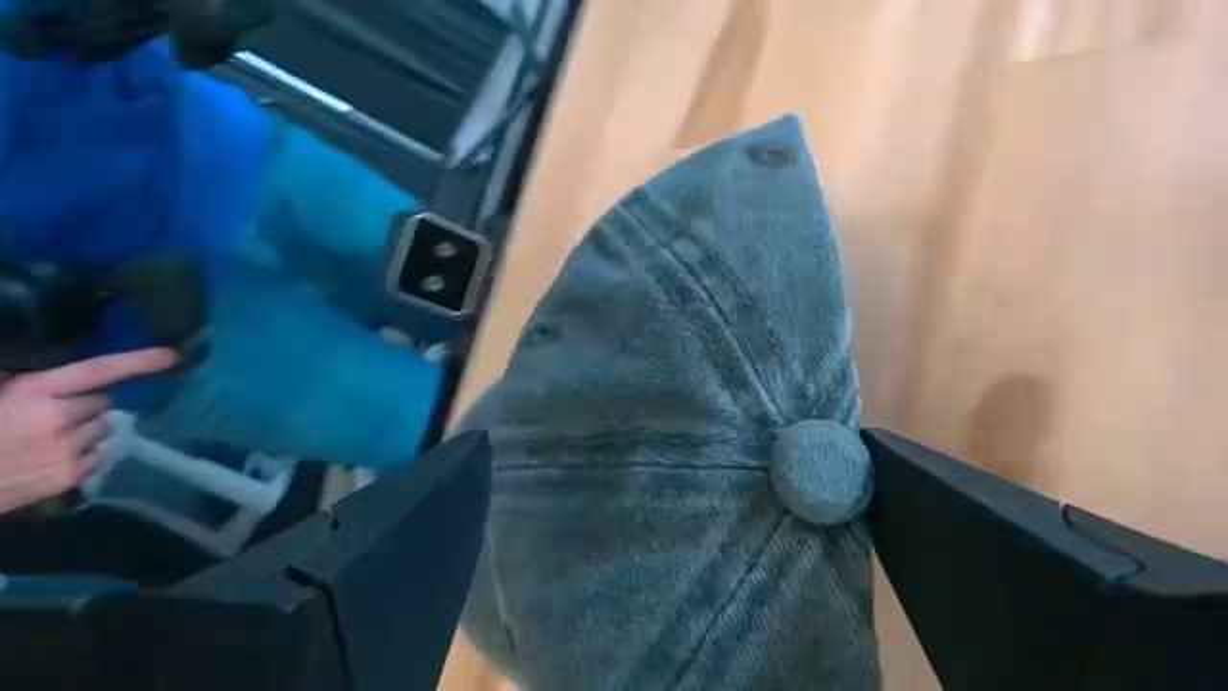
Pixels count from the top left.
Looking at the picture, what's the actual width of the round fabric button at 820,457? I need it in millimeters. 16 mm
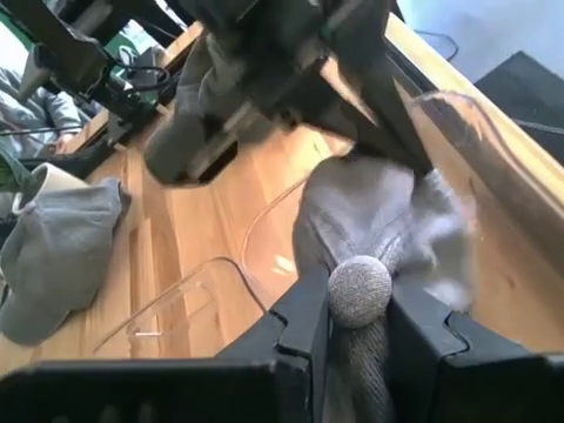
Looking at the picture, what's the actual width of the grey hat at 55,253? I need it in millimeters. 135 mm
